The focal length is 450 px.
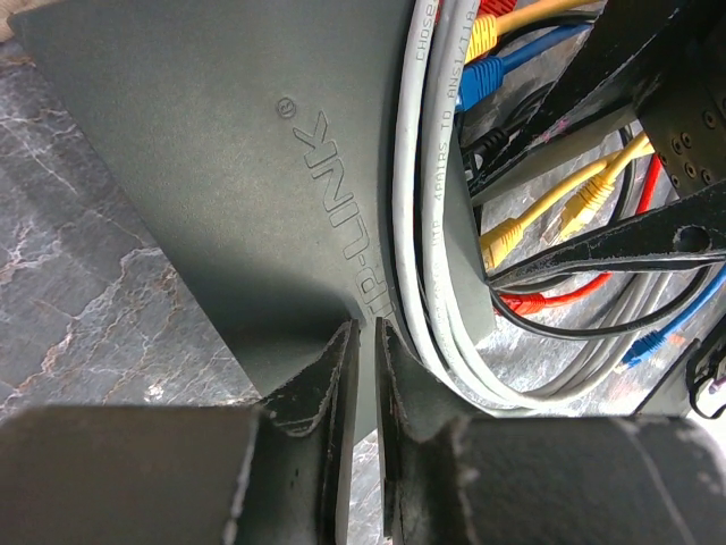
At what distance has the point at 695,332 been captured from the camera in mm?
455

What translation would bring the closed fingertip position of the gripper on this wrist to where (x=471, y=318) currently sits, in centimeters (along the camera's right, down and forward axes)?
(4.5, 0.0, 3.9)

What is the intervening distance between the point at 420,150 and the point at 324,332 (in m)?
0.07

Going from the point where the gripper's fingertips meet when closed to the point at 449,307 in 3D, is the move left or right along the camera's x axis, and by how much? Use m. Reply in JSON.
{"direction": "right", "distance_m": 0.032}

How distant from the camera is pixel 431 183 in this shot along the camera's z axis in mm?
139

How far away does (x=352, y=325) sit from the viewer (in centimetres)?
14.2

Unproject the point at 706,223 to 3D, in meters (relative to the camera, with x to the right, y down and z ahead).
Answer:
(0.091, -0.014, 0.118)

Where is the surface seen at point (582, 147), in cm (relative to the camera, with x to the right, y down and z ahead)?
(8.6, -5.1, 17.8)

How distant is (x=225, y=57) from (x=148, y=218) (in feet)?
0.15

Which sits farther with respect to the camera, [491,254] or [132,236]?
[491,254]

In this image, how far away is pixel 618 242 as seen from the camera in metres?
0.14

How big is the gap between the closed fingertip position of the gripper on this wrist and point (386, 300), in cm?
1.5

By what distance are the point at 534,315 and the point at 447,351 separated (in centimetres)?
11.2

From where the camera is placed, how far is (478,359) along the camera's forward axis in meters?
0.19

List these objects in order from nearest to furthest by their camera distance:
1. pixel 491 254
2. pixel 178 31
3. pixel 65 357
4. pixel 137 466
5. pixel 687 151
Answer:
pixel 137 466 → pixel 178 31 → pixel 65 357 → pixel 687 151 → pixel 491 254

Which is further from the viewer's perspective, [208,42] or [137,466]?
[208,42]

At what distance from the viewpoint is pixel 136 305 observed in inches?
5.34

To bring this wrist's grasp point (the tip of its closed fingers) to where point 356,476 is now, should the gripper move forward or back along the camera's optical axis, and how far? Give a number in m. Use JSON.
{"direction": "forward", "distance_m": 0.071}

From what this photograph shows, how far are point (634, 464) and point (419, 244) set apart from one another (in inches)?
4.79

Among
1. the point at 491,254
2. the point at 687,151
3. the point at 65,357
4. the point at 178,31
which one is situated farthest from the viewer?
the point at 491,254

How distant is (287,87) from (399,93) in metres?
0.04

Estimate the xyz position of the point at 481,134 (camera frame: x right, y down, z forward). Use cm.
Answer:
(4.9, -6.2, 19.5)

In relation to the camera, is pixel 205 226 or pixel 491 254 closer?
pixel 205 226

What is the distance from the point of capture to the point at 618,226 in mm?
140

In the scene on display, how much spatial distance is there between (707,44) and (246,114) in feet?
0.43

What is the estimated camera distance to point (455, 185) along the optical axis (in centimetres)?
16.0

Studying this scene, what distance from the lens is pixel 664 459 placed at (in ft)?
0.10
